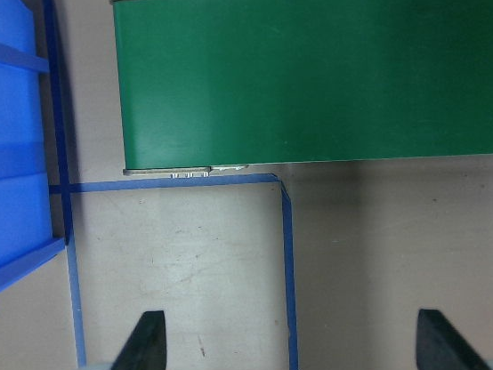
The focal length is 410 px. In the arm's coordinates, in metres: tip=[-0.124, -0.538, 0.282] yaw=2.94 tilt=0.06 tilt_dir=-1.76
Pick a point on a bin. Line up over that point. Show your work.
Bin: pixel (7, 133)
Spot straight below the gripper: (277, 210)
Gap right in the picture ≈ -0.246 m
Gap up in the picture ≈ 0.088 m
Picture right, in the arm's axes = (cos(yaw), sin(yaw)) = (cos(2.94), sin(2.94)) = (-0.980, 0.200)
Picture up, in the arm's axes = (-sin(yaw), cos(yaw)) = (-0.200, -0.980)
Move = gap right * picture right + gap up * picture up = -0.246 * (-0.980, 0.200) + 0.088 * (-0.200, -0.980) = (0.223, -0.135) m
Goal = tip + move = (-0.124, -0.538) + (0.223, -0.135) = (0.099, -0.673) m
Distance to move = sqrt(0.223^2 + (-0.135)^2) = 0.261 m
Lined up before moving (within 0.02 m)? 0.261 >= 0.02, so no
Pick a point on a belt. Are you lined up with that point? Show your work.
Belt: pixel (332, 72)
Spot straight below the gripper: (277, 210)
Gap right in the picture ≈ 0.050 m
Gap up in the picture ≈ 0.134 m
Picture right, in the arm's axes = (cos(yaw), sin(yaw)) = (cos(2.94), sin(2.94)) = (-0.980, 0.200)
Picture up, in the arm's axes = (-sin(yaw), cos(yaw)) = (-0.200, -0.980)
Move = gap right * picture right + gap up * picture up = 0.050 * (-0.980, 0.200) + 0.134 * (-0.200, -0.980) = (-0.076, -0.121) m
Goal = tip + move = (-0.124, -0.538) + (-0.076, -0.121) = (-0.200, -0.659) m
Distance to move = sqrt((-0.076)^2 + (-0.121)^2) = 0.143 m
Lined up (within 0.02 m)? 0.143 >= 0.02, so no
